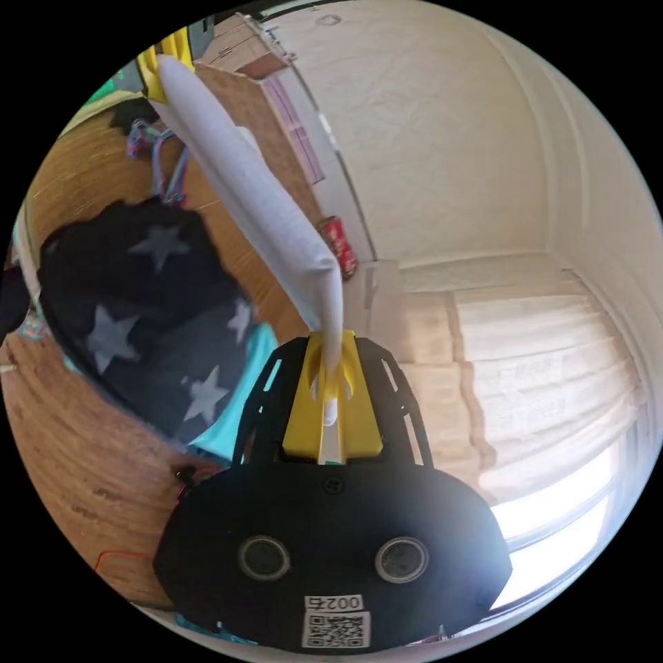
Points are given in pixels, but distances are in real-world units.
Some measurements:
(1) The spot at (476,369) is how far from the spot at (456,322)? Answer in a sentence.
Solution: The Euclidean distance from the spot at (456,322) to the spot at (476,369) measures 41.8 cm.
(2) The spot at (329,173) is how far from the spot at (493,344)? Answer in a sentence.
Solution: The Euclidean distance from the spot at (493,344) to the spot at (329,173) measures 208.6 cm.
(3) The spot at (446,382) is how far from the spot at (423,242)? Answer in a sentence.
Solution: The Euclidean distance from the spot at (423,242) to the spot at (446,382) measures 164.4 cm.
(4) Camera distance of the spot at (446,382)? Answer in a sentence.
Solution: Looking through the camera, the spot at (446,382) is about 100.8 cm away.
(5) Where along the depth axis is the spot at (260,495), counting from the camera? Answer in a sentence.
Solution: The z-distance from the camera to the spot at (260,495) is 4.1 cm.
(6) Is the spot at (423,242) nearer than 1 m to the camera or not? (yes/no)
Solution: No.
